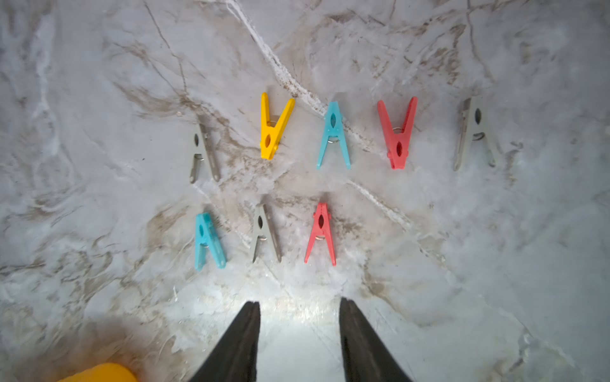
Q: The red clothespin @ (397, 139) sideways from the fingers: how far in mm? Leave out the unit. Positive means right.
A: 79
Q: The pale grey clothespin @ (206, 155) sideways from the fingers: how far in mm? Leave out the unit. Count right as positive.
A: -92
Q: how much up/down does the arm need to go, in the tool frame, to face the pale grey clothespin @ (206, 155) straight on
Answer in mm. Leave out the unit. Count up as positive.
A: 23
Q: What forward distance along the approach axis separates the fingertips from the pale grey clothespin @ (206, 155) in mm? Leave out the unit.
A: 135
